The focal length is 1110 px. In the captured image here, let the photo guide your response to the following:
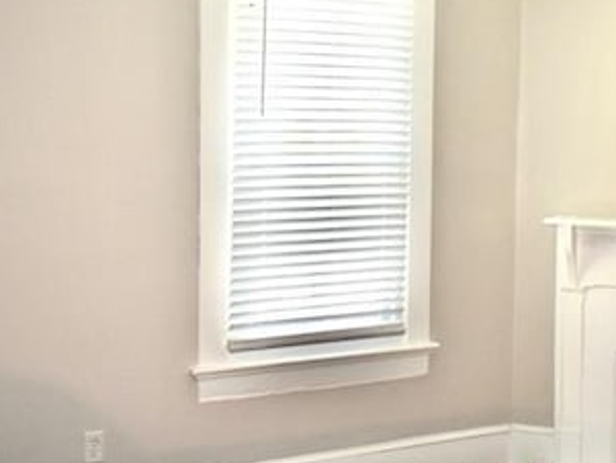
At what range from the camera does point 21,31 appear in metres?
4.10

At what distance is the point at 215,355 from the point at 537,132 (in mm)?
1840

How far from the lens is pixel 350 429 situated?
4886 mm

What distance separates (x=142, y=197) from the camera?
4.36 metres

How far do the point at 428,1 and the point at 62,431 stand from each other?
2.34m

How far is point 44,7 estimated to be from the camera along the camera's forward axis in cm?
413

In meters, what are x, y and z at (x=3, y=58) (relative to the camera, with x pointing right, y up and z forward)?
(-1.09, 0.62, 4.08)

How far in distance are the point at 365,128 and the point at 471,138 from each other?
23.2 inches

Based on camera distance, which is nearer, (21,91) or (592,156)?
(21,91)

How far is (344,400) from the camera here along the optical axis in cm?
486

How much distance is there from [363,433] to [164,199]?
1.39 meters

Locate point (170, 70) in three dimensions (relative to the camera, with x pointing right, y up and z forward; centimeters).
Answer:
(-53, 63, 438)

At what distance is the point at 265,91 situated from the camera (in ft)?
14.8

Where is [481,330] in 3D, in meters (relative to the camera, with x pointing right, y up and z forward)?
(0.81, -0.46, 5.17)

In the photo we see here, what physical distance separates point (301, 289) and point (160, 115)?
0.93 metres

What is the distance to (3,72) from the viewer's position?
13.4 ft

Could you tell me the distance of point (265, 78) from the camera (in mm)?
4498

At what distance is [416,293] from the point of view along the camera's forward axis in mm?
4934

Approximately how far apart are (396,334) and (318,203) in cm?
72

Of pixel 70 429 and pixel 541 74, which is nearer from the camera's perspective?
pixel 70 429
